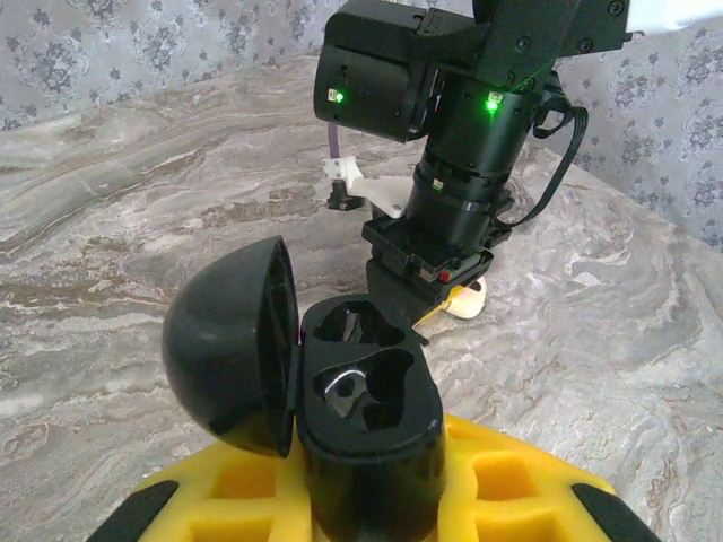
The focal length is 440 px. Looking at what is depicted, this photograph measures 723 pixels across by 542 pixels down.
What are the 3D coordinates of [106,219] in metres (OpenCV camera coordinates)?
(-0.219, -0.044, 0.370)

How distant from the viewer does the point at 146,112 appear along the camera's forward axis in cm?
47.8

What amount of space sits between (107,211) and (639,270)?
0.559 metres

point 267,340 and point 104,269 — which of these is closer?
point 267,340

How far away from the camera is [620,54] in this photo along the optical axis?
615 mm

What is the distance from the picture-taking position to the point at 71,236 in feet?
1.149

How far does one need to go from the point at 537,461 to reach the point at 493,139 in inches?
8.40

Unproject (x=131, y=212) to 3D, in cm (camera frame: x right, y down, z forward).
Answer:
(-20.4, -5.1, 38.2)

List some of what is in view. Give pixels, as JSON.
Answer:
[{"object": "open black plastic charging case", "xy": [362, 419]}]

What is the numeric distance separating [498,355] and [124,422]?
0.285 meters

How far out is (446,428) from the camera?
0.077 meters

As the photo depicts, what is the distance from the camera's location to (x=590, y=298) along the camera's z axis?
1.503ft

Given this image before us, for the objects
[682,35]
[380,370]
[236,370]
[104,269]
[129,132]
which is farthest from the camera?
[682,35]

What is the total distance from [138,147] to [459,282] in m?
0.347

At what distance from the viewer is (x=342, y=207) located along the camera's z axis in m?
0.352

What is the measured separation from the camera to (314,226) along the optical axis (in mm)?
427

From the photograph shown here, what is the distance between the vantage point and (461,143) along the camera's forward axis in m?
0.254

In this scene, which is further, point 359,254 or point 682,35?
point 682,35
